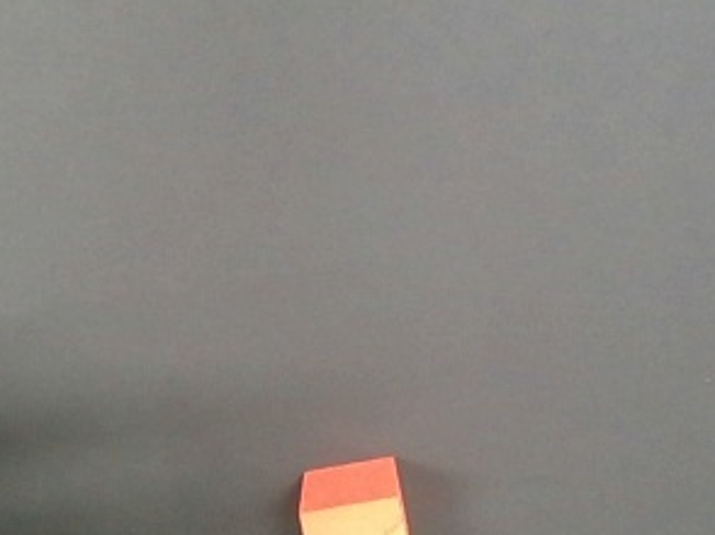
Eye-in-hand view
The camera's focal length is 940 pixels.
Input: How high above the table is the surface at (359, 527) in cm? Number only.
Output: 5.5
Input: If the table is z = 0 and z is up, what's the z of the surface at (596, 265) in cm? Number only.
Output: 0.0
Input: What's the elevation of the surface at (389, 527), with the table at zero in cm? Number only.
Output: 5.5
